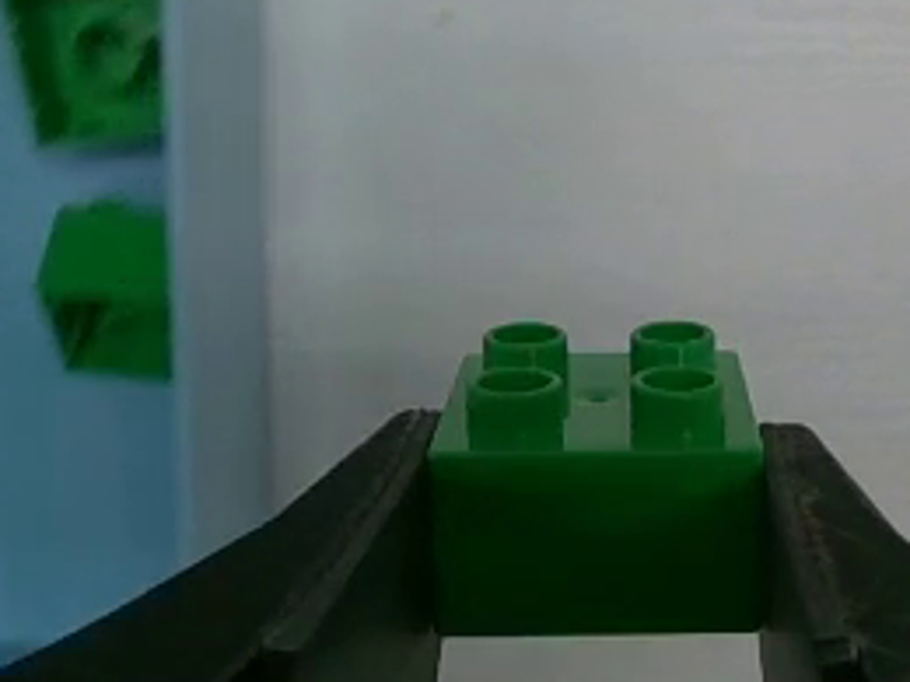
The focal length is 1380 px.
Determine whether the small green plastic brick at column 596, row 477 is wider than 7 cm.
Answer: nope
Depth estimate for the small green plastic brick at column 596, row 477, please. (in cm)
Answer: approximately 12.7 cm
